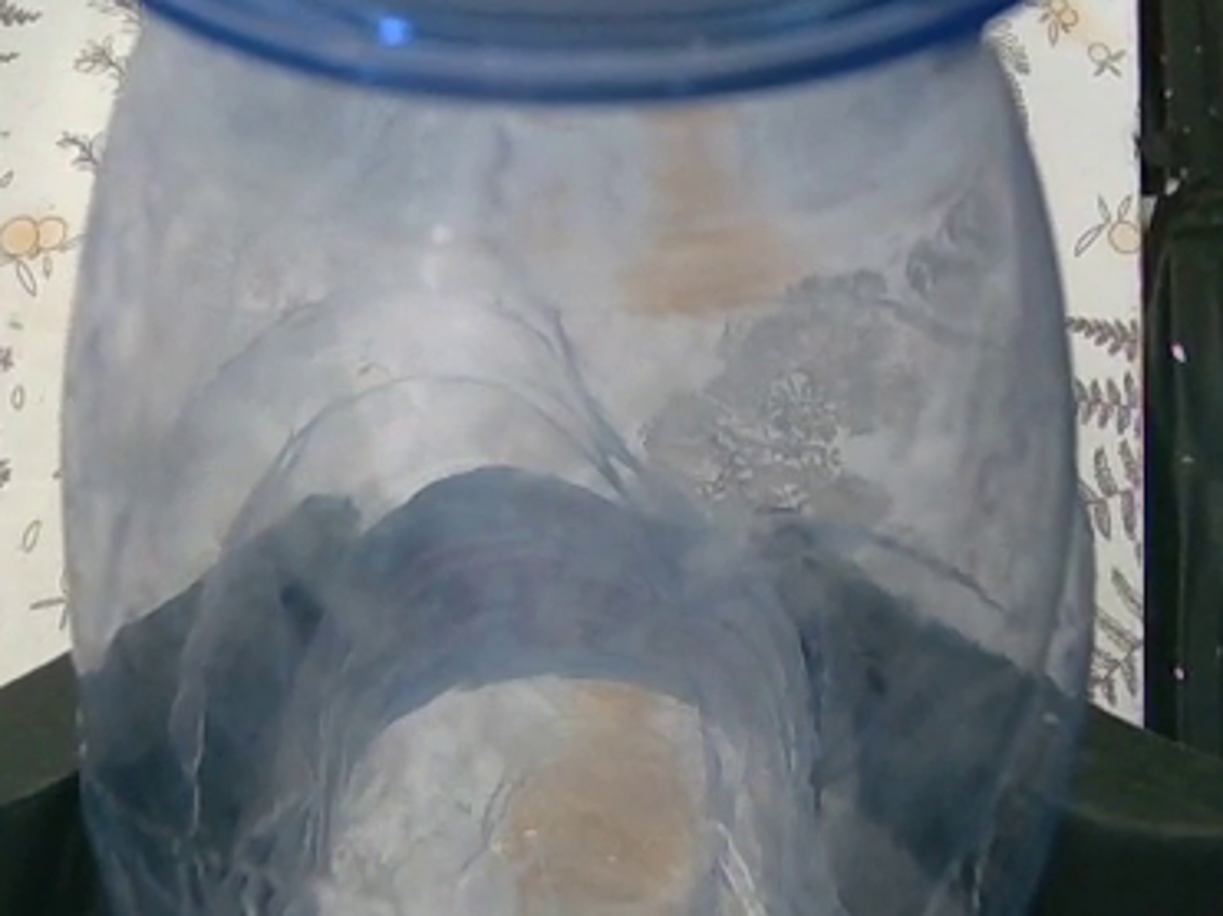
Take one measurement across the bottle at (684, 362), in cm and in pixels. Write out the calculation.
Actual size ≈ 23.5 cm
Opposite edges: (67, 362), (1066, 362)
Size in the image = 1066 − 67 = 999 px
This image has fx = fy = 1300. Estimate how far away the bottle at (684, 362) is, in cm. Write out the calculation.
Distance from the camera = focal length × actual size ÷ size in the image = 1300 × 23.5 ÷ 999 = 30.6 cm
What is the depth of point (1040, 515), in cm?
28.9
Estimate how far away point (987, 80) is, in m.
0.339
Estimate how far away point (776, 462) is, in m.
0.286
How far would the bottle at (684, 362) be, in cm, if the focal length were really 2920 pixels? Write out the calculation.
Distance from the camera = focal length × actual size ÷ size in the image = 2920 × 23.5 ÷ 999 = 68.7 cm
